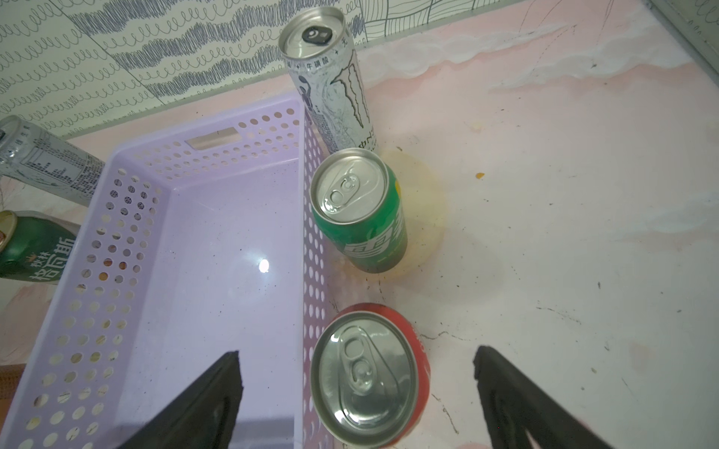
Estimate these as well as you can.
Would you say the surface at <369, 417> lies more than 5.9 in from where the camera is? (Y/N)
N.
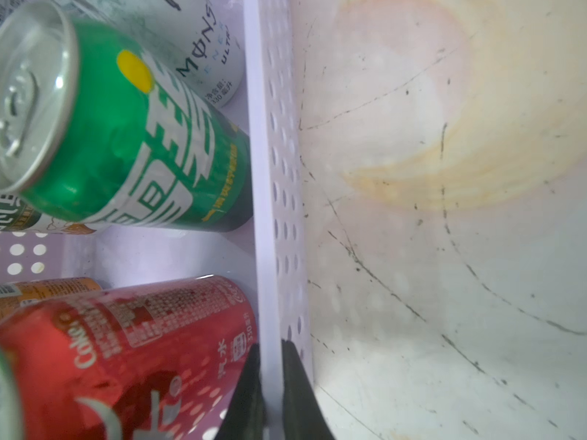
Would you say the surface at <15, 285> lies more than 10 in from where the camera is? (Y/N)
N.
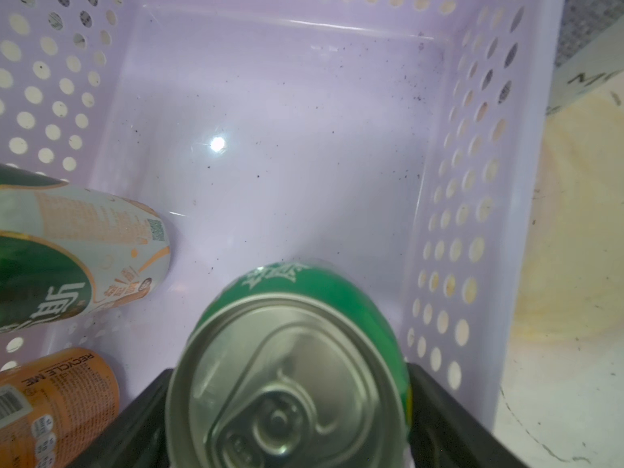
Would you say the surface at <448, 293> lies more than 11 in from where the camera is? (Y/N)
N.
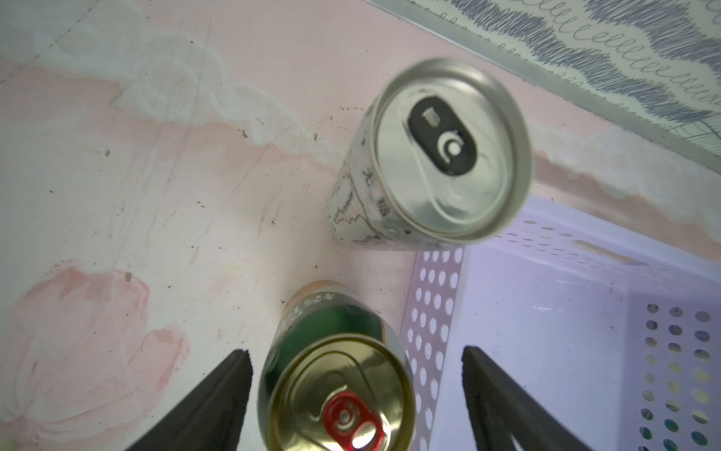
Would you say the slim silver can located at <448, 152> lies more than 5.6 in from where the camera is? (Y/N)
N.
